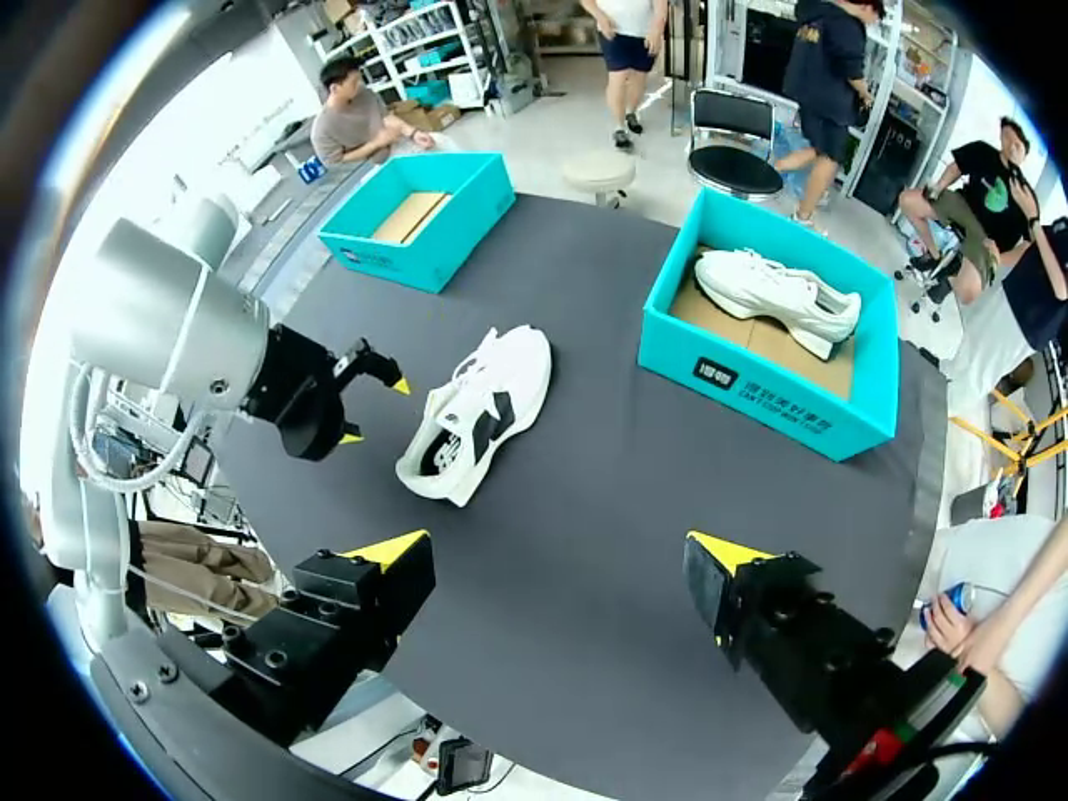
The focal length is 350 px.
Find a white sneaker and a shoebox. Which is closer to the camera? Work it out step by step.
White sneaker: at (491, 401), depth: about 45.3 cm
Shoebox: at (836, 404), depth: about 32.1 cm
Compare the depths: 32.1 < 45.3
Closer to the camera: shoebox
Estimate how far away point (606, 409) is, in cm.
50.4
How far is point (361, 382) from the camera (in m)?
0.593
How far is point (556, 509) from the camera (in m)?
0.468
